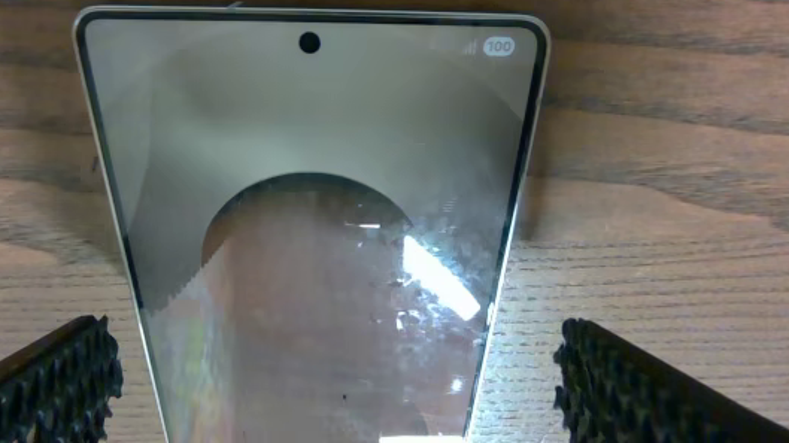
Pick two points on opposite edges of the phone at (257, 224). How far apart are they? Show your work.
True size ~ 8.3 cm
Edges: (116, 223), (512, 228)
Apparent size = sqrt((512 - 116)**2 + (228 - 223)**2) = 396 px
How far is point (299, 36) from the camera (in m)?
0.08
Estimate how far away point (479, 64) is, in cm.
8.7
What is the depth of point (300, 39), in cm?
8.4
